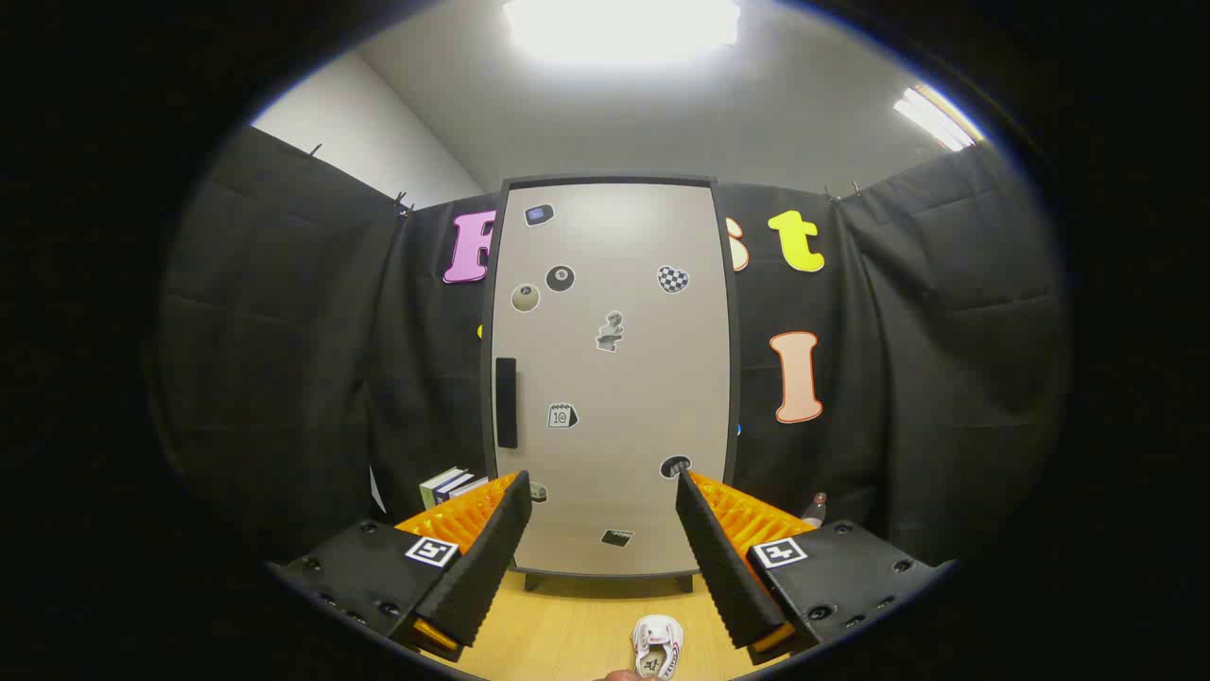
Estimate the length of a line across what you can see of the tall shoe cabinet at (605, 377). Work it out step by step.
Actual span ≈ 32.6 cm
Endpoints: (513, 377), (730, 377)
Apparent span = 730 - 513 = 217 px
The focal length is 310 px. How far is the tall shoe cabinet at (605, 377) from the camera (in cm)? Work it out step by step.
Depth = focal length · actual span / apparent span = 310 · 32.6 / 217 = 46.6 cm
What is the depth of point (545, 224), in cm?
46.5
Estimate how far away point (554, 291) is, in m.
0.45
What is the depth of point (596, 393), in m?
0.45
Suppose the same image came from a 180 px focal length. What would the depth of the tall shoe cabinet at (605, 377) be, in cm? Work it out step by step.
Depth = focal length · actual span / apparent span = 180 · 32.6 / 217 = 27.0 cm
